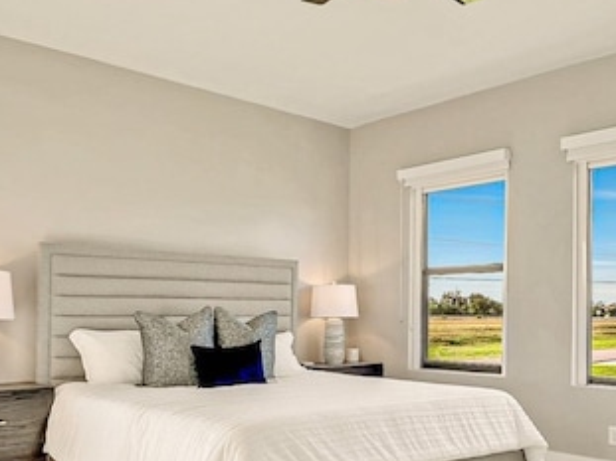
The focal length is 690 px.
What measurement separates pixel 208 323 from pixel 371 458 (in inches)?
71.9

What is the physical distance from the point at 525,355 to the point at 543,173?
1291 mm

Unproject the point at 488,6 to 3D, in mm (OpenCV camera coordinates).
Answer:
(1003, -1219, 3960)

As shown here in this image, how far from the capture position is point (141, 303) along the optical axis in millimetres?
4776

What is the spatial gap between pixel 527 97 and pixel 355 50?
1.33 meters

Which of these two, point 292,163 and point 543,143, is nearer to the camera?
point 543,143

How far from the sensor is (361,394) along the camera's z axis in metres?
3.61

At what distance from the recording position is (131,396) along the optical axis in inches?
142

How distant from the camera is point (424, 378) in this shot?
551cm

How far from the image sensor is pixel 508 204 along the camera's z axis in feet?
16.6

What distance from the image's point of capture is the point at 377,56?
15.5 ft

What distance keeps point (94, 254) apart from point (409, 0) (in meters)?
2.48

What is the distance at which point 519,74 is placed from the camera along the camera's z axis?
16.3 ft

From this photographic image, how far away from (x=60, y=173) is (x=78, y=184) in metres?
0.13

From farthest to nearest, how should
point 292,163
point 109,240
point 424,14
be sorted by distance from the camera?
point 292,163 > point 109,240 > point 424,14

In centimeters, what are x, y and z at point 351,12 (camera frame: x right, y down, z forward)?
(26, -121, 409)

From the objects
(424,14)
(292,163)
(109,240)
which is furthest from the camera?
(292,163)

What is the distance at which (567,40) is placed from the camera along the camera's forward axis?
14.3 ft

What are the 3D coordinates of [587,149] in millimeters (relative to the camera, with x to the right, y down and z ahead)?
(1851, -528, 4582)

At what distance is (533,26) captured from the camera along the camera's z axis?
4.19m

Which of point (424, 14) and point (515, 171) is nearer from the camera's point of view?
point (424, 14)

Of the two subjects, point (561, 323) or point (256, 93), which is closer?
point (561, 323)

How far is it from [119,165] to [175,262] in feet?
2.48
